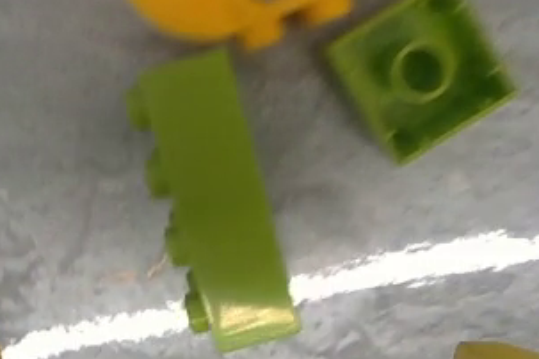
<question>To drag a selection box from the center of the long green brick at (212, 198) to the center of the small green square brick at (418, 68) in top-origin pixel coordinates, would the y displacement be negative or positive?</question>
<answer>Negative</answer>
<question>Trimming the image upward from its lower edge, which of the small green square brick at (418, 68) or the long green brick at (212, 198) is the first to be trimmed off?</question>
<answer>The long green brick</answer>
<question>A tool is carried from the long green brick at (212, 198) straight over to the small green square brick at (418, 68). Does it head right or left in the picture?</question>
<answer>Right</answer>
